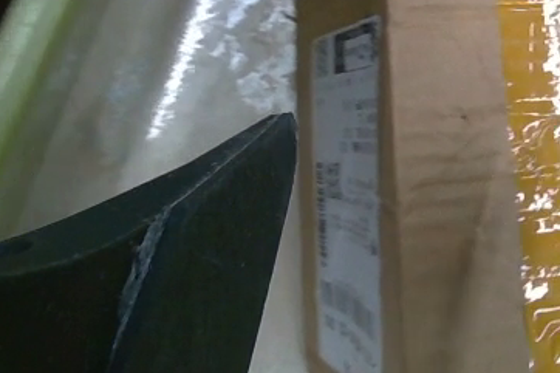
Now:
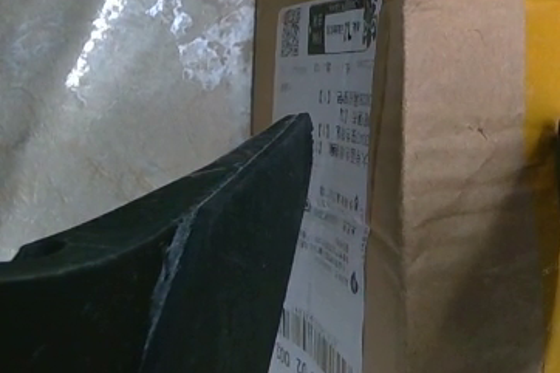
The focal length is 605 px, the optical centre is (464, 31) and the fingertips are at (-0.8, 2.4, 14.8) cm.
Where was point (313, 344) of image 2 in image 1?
[350, 306]
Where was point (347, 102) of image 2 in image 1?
[362, 108]
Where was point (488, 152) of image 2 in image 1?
[471, 134]
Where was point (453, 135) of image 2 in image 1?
[438, 121]
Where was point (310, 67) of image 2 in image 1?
[336, 84]
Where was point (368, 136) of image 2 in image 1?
[376, 131]
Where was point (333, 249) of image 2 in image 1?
[358, 226]
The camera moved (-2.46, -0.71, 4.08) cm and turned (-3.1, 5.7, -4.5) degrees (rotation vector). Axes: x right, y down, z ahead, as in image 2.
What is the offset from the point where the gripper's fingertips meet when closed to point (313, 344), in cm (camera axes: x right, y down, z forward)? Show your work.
In image 1: (350, 306)
Lens distortion: small
Without the rotation = (350, 306) rotated by (3.1, -5.7, 4.5) degrees = (269, 262)
Disparity in y = 262 - 344 = -82 px
Pixels from centre = 262 - 31 = 231 px
Depth = (focal length × move down - pixels from centre × move ahead) / disparity = (605 × (-0.71) - 231 × 4.08) / (-82) = (-429.55 - 942.48) / (-82) = -1372.03 / (-82) = 16.7 cm
Right of the camera = (x - centre x) × depth / focal length = (313 - 464) × 16.7 / 605 = -4.2 cm
Down from the camera = (y - centre y) × depth / focal length = (344 - 31) × 16.7 / 605 = 8.6 cm
From the fingertips = (right, down, depth) - fingertips = (-4.2, 8.6, 16.7) - (-0.8, 2.4, 14.8) = (-3.4, 6.2, 1.9) cm
Would the fingertips close on that exact spot? no
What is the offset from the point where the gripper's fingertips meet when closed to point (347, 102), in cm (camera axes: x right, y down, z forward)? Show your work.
In image 1: (362, 108)
Lens distortion: small
Without the rotation = (362, 108) rotated by (3.1, -5.7, 4.5) degrees = (295, 66)
Disparity in x = 295 - 347 = -52 px
Pixels from centre = 295 - 464 = -169 px
Depth = (focal length × move right - pixels from centre × move ahead) / disparity = (605 × (-2.46) - (-169) × 4.08) / (-52) = (-1488.3 - (-689.52)) / (-52) = -798.78 / (-52) = 15.4 cm
Right of the camera = (x - centre x) × depth / focal length = (347 - 464) × 15.4 / 605 = -3.0 cm
Down from the camera = (y - centre y) × depth / focal length = (102 - 31) × 15.4 / 605 = 1.8 cm
From the fingertips = (right, down, depth) - fingertips = (-3.0, 1.8, 15.4) - (-0.8, 2.4, 14.8) = (-2.2, -0.6, 0.6) cm
Would the fingertips close on that exact spot? maybe
